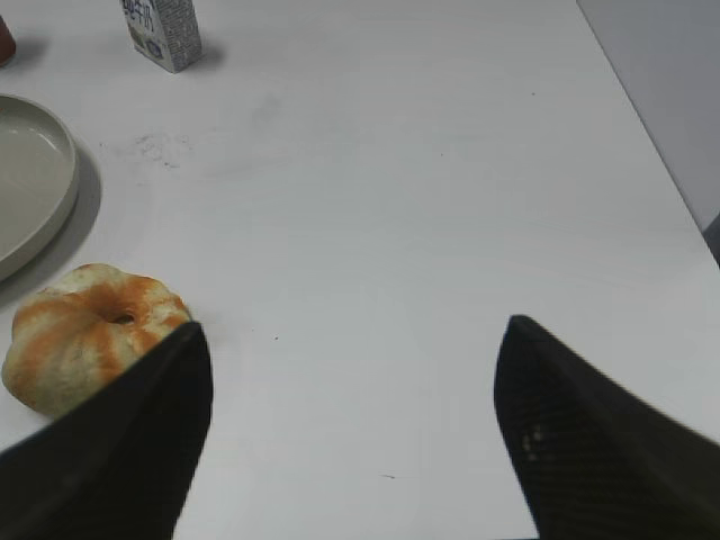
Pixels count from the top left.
[request] my fingertips and the lumpy orange-and-white striped fruit: how far apart?
1. 0.532 m 2. 0.261 m
[reply] 2
